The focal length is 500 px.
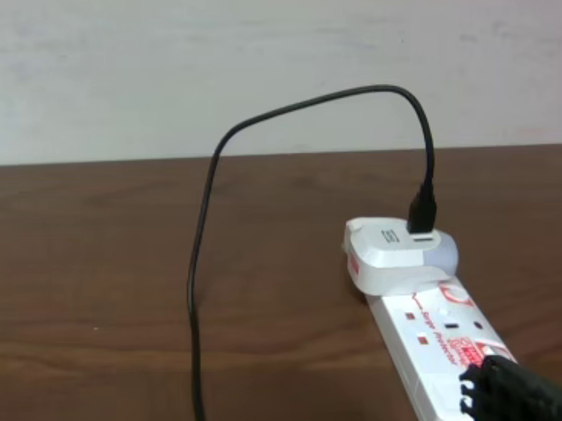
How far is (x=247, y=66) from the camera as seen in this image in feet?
1.863

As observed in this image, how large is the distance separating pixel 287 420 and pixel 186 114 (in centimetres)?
39.7

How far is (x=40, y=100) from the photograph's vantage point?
550 millimetres

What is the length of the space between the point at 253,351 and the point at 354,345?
6.8 centimetres

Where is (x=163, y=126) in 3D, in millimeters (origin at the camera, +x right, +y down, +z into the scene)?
(-142, -101, 586)

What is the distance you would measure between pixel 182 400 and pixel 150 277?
0.130 meters

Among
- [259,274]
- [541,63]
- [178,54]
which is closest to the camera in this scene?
[259,274]

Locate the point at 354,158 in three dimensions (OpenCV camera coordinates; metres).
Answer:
(0.085, -0.062, 0.618)

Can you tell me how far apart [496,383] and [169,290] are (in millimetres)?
323

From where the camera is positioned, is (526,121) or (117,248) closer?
(117,248)

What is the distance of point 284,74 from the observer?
1.901ft

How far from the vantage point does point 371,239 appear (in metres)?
0.347

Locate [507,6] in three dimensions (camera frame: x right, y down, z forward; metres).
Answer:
(0.242, -0.220, 0.585)

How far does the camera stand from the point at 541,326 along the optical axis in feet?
1.208

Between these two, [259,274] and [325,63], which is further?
[325,63]

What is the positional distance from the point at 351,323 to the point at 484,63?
15.60 inches

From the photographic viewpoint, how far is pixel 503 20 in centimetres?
59.0

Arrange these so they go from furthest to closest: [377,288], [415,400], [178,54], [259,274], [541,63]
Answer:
[541,63] → [178,54] → [259,274] → [377,288] → [415,400]

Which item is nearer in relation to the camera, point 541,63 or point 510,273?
point 510,273

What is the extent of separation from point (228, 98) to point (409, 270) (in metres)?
0.331

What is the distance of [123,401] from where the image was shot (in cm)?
28.8

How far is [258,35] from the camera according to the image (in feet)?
1.819

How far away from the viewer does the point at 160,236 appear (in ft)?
1.485
